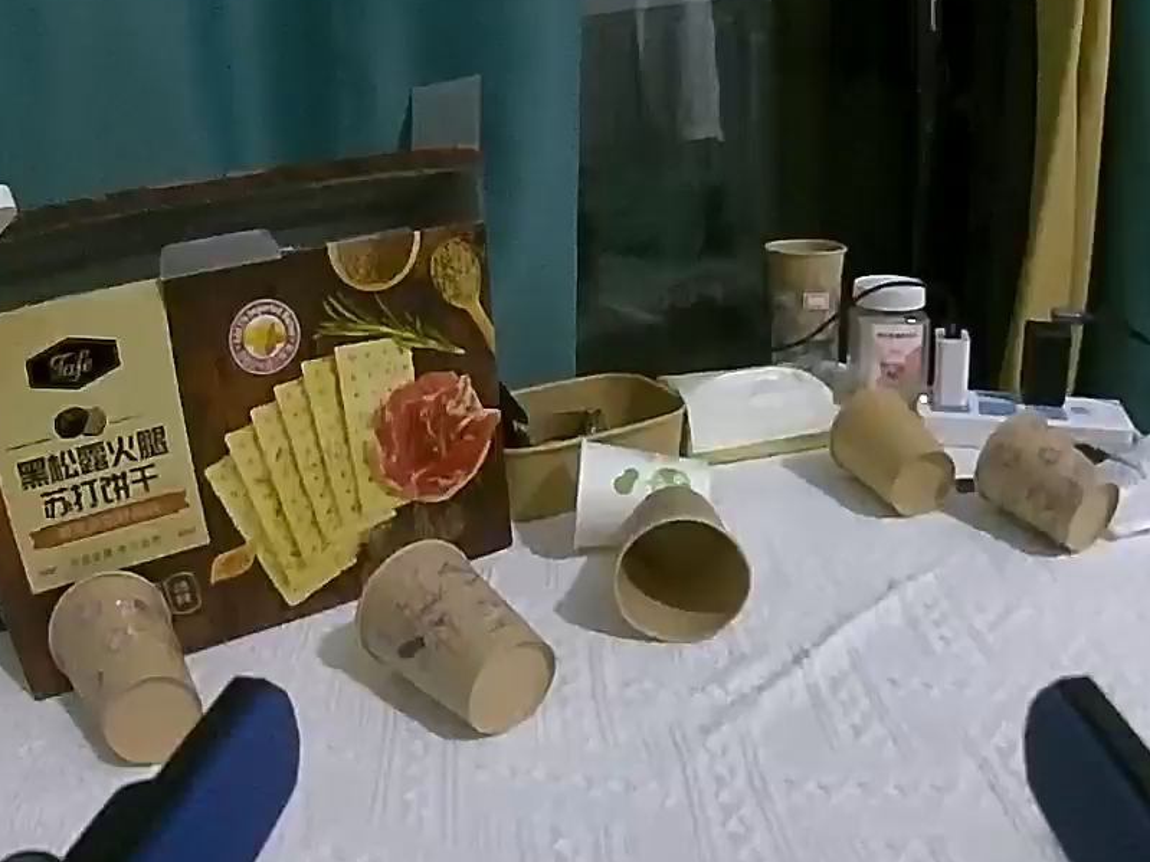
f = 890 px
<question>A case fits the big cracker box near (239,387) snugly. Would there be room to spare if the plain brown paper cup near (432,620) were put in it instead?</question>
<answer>yes</answer>
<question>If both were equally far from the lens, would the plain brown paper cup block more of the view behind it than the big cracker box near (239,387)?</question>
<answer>no</answer>
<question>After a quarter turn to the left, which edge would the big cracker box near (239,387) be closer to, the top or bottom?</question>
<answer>bottom</answer>
